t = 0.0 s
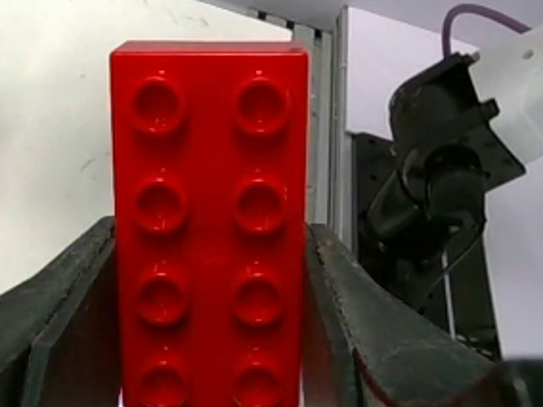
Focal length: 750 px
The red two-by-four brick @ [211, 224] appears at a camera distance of 4.9 inches.
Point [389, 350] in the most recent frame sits 3.3 inches from the camera.
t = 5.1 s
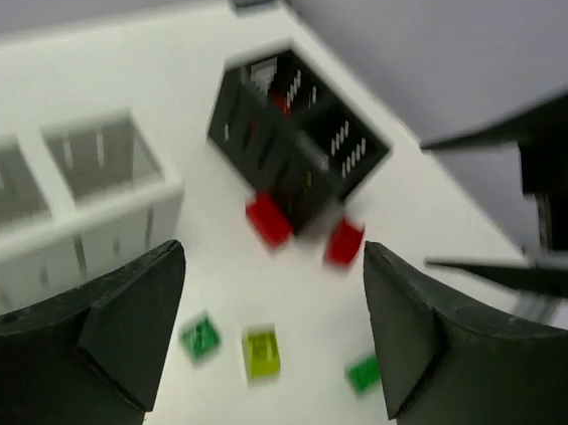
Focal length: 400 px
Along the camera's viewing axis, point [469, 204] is 25.7 inches out.
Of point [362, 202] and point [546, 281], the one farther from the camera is point [362, 202].
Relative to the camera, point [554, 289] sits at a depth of 9.0 inches.
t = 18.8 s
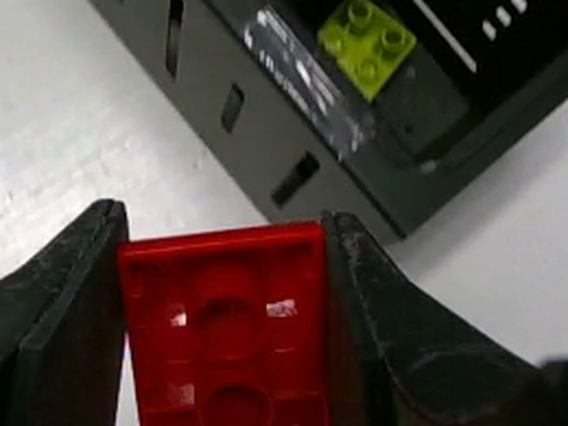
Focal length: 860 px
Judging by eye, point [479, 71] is 12.8 inches from the camera.
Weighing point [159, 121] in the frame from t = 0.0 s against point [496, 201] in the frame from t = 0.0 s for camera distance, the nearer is point [159, 121] in the frame from t = 0.0 s.
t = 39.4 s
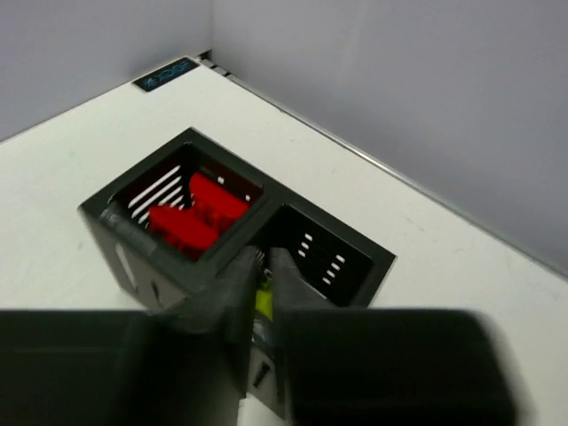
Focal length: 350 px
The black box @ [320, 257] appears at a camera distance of 10.6 inches.
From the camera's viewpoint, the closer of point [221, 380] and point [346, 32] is point [221, 380].
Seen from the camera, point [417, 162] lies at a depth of 19.5 inches.
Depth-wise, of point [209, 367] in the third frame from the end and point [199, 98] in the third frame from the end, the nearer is point [209, 367] in the third frame from the end.
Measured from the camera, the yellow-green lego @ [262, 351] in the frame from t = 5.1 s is 16.0 inches away.
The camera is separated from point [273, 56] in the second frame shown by 18.7 inches.
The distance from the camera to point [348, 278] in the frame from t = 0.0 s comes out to 4.4 inches.
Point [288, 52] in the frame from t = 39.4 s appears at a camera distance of 20.4 inches.
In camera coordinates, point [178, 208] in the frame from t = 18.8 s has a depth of 13.7 inches.
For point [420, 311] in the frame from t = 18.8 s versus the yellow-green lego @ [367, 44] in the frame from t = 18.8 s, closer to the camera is point [420, 311] in the frame from t = 18.8 s.
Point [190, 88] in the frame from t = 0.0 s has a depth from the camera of 4.6 inches.
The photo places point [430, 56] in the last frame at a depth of 16.0 inches.
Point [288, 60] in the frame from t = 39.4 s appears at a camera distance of 20.6 inches.
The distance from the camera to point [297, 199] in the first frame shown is 4.9 inches.
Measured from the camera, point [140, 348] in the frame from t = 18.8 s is 5.4 inches away.
